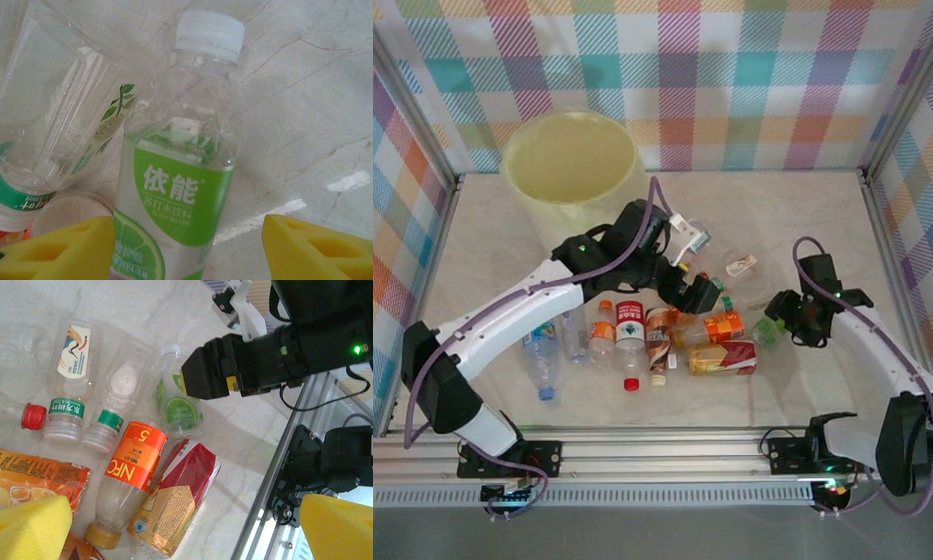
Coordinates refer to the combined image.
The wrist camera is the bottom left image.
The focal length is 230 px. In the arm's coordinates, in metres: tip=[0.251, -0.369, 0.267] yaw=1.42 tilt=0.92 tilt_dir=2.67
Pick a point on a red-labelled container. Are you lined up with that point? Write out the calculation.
Red-labelled container: at (180, 496)
Spot straight below the gripper: (116, 513)
Gap right in the picture ≈ 0.070 m
Gap up in the picture ≈ 0.020 m
Picture right, in the arm's axes = (cos(yaw), sin(yaw)) = (cos(1.42), sin(1.42)) = (0.150, 0.989)
Picture up, in the arm's axes = (-sin(yaw), cos(yaw)) = (-0.989, 0.150)
Move = gap right · picture right + gap up · picture up = 0.070 · (0.150, 0.989) + 0.020 · (-0.989, 0.150) = (-0.009, 0.072) m
New position = tip + move = (0.251, -0.369) + (-0.009, 0.072) = (0.242, -0.297) m
Length of the move = √((-0.009)² + 0.072²) = 0.073 m
Lined up (within 0.02 m)? 0.073 ≥ 0.02, so no
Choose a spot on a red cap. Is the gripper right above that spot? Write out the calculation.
Red cap: at (33, 416)
Spot straight below the gripper: (116, 513)
Gap right in the picture ≈ -0.108 m
Gap up in the picture ≈ 0.103 m
Picture right, in the arm's axes = (cos(yaw), sin(yaw)) = (cos(1.42), sin(1.42)) = (0.150, 0.989)
Picture up, in the arm's axes = (-sin(yaw), cos(yaw)) = (-0.989, 0.150)
Move = gap right · picture right + gap up · picture up = -0.108 · (0.150, 0.989) + 0.103 · (-0.989, 0.150) = (-0.118, -0.091) m
New position = tip + move = (0.251, -0.369) + (-0.118, -0.091) = (0.133, -0.460) m
Length of the move = √((-0.118)² + (-0.091)²) = 0.149 m
Lined up (within 0.02 m)? 0.149 ≥ 0.02, so no
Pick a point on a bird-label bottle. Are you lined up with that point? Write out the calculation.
Bird-label bottle: at (70, 367)
Spot straight below the gripper: (116, 513)
Gap right in the picture ≈ -0.078 m
Gap up in the picture ≈ 0.165 m
Picture right, in the arm's axes = (cos(yaw), sin(yaw)) = (cos(1.42), sin(1.42)) = (0.150, 0.989)
Picture up, in the arm's axes = (-sin(yaw), cos(yaw)) = (-0.989, 0.150)
Move = gap right · picture right + gap up · picture up = -0.078 · (0.150, 0.989) + 0.165 · (-0.989, 0.150) = (-0.175, -0.052) m
New position = tip + move = (0.251, -0.369) + (-0.175, -0.052) = (0.076, -0.421) m
Length of the move = √((-0.175)² + (-0.052)²) = 0.183 m
Lined up (within 0.02 m)? 0.183 ≥ 0.02, so no
